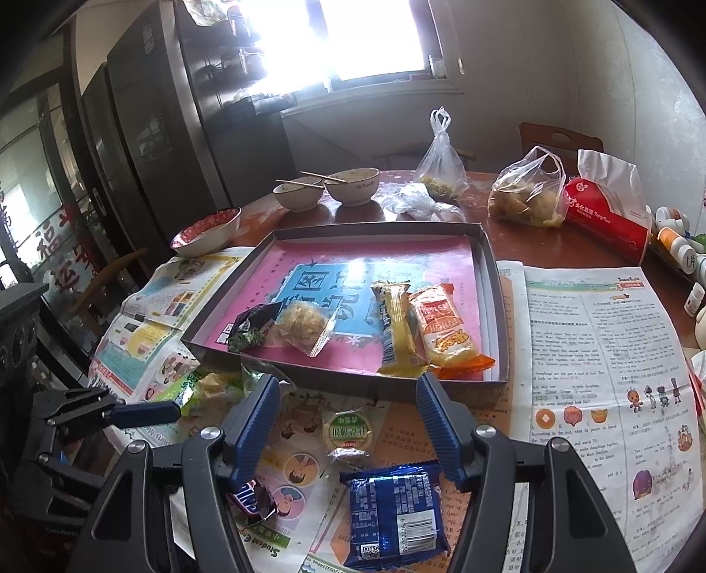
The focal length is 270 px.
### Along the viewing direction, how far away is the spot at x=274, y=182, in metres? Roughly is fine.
1.18 metres

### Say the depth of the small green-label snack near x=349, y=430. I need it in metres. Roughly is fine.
0.17 metres

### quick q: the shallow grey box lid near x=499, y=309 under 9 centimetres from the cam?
no

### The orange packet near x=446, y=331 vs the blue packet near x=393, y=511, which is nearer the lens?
the blue packet

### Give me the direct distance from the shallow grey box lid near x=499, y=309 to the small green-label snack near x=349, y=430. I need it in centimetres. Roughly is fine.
16 centimetres

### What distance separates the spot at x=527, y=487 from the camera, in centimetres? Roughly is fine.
12 centimetres

